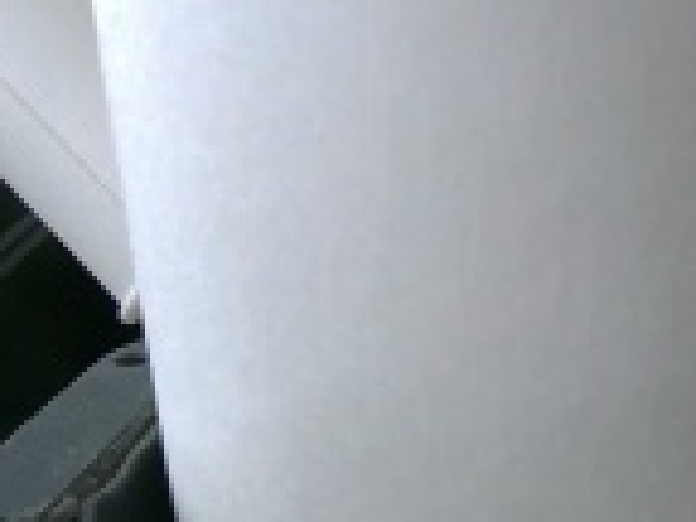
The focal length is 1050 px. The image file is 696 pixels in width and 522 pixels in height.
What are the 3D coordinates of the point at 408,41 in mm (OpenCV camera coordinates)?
(3, -11, 52)

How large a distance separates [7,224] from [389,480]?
4.914 ft

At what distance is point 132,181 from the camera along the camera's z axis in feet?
0.228

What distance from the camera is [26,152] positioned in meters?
0.245

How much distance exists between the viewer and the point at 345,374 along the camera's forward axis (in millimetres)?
59

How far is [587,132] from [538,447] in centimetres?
1.7

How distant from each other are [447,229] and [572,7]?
1.3 centimetres

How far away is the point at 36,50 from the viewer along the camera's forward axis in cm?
23.6

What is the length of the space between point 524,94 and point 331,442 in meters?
0.023

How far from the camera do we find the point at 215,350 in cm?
6.6

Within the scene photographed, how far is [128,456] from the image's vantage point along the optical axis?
80 millimetres

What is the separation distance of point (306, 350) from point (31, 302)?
4.845 ft

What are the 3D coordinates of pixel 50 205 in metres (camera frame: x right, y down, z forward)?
(-0.063, -0.012, 0.250)

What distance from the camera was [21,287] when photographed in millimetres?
1478

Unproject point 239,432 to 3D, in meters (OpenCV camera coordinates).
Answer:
(-0.006, 0.010, 0.066)

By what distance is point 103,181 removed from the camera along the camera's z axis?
0.784 ft

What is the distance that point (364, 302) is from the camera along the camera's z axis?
5.7cm
